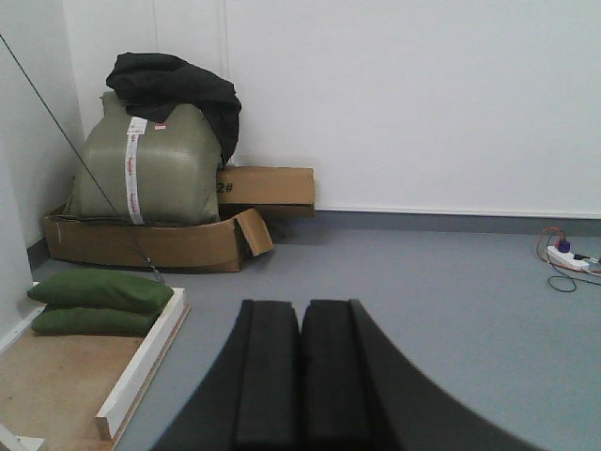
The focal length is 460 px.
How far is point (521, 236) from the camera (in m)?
2.41
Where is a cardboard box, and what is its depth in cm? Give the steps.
Pixel: (280, 192)
Edge pixels: (266, 167), (266, 216)
Size in pixels = 216 - 167 = 49 px
Actual size ≈ 24.0 cm
Depth = focal length · actual size / size in pixels = 460 · 24.0 / 49 = 225.3 cm
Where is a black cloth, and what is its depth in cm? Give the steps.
Pixel: (155, 82)
Edge pixels: (115, 63), (238, 129)
Size in pixels = √((238 - 115)² + (129 - 63)²) = 140 px
Actual size ≈ 60.0 cm
Depth = focal length · actual size / size in pixels = 460 · 60.0 / 140 = 197.1 cm
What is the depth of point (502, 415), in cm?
127.2
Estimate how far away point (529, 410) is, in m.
1.29
